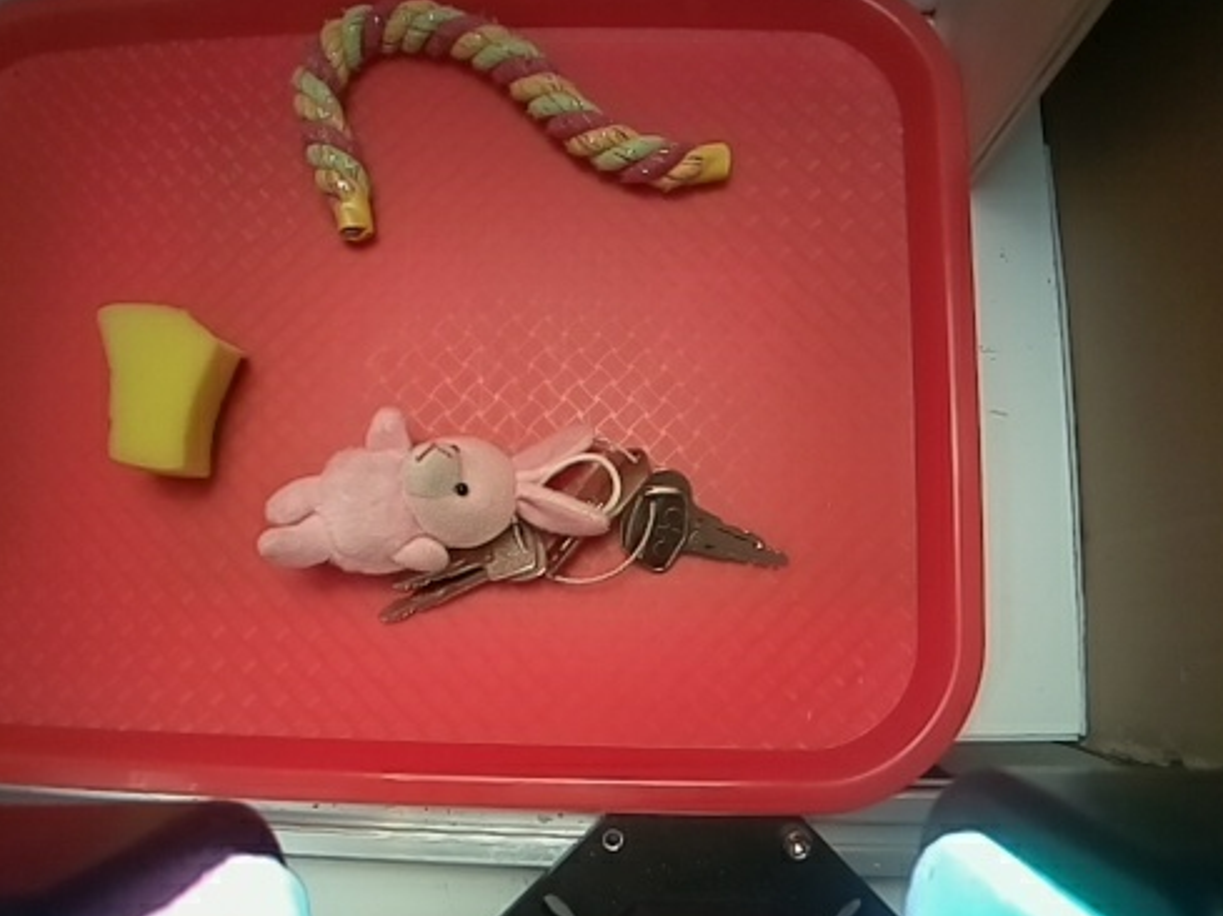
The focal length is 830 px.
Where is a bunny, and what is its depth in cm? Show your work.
Position in the image: (396, 499)
Endpoints: (288, 483), (602, 510)
Apparent size = sqrt((602 - 288)^2 + (510 - 483)^2) = 315 px
Physical size: about 10.4 cm
Distance from the camera = focal length * physical size / apparent size = 830 * 10.4 / 315 = 27.4 cm
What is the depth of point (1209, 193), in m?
0.232
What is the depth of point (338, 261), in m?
0.306
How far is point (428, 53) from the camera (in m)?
0.313
